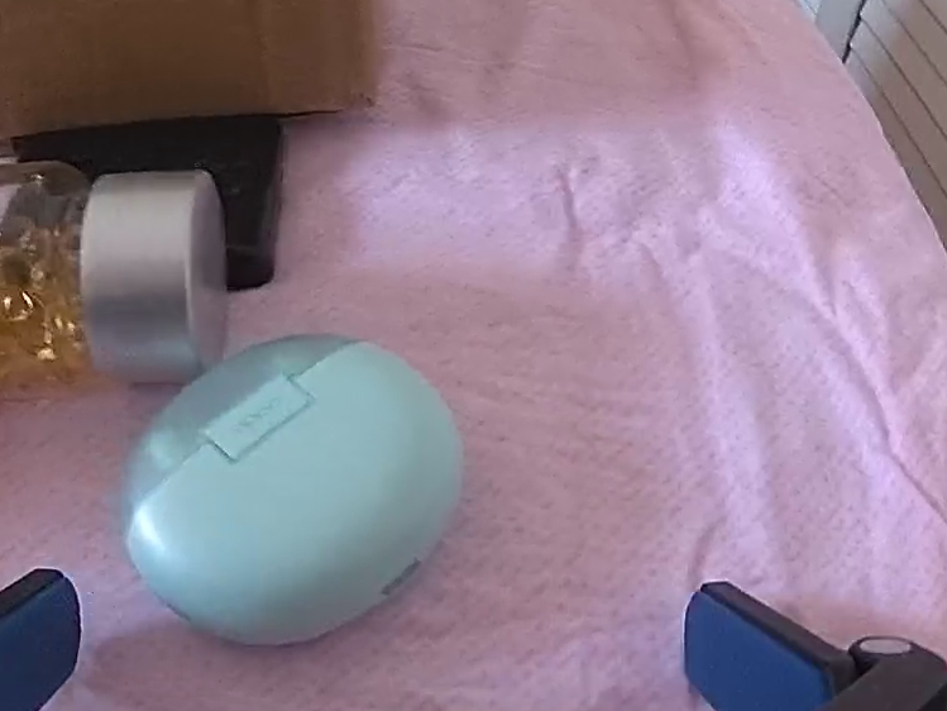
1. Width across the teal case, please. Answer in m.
0.054
